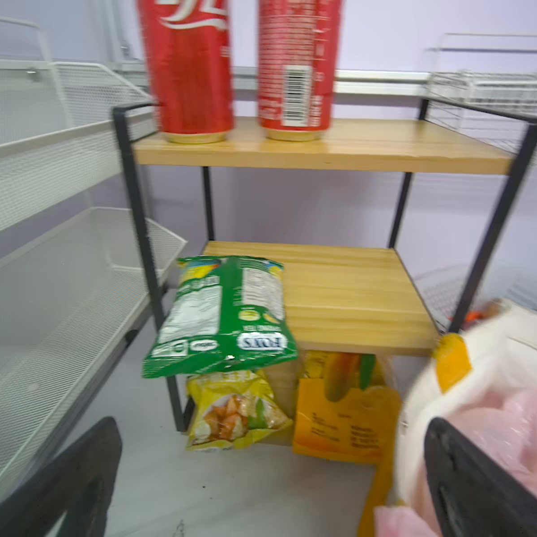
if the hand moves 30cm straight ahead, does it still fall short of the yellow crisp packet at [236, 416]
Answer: No
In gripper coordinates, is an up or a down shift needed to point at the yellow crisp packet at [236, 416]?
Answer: Down
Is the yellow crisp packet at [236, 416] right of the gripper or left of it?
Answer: Left
